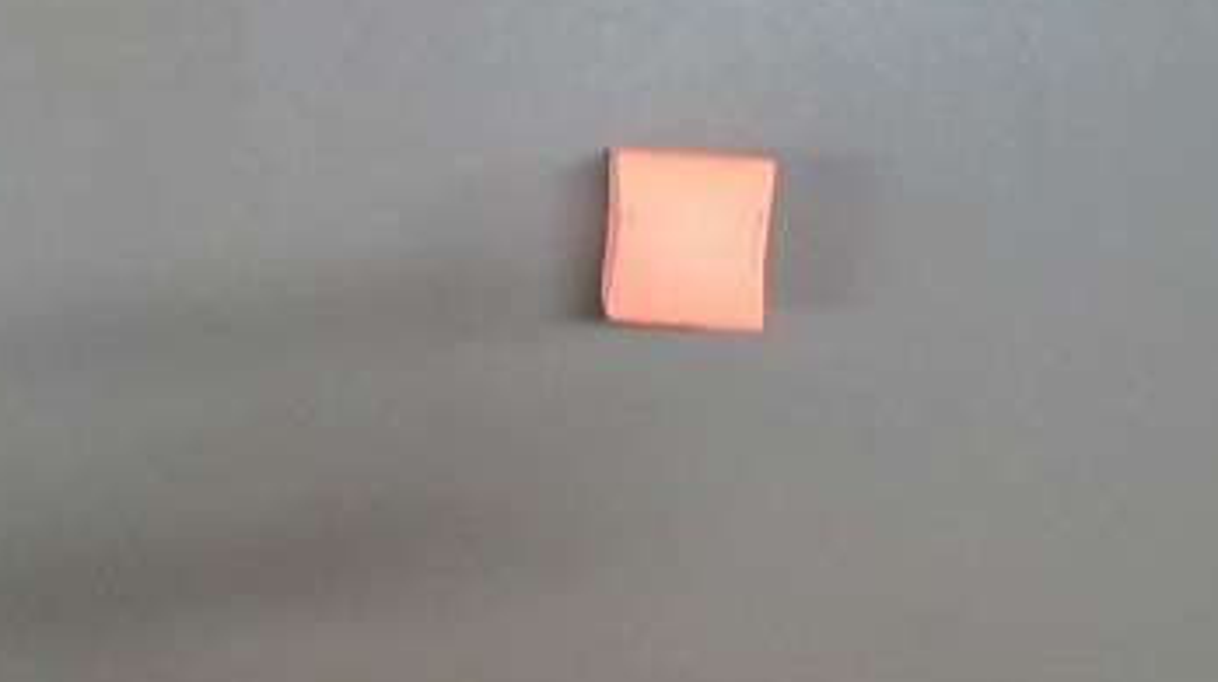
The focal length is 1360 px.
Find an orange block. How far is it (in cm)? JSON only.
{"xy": [687, 239], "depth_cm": 52.0}
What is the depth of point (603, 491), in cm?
59.0
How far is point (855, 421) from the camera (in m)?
0.58
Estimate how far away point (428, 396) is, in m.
0.58
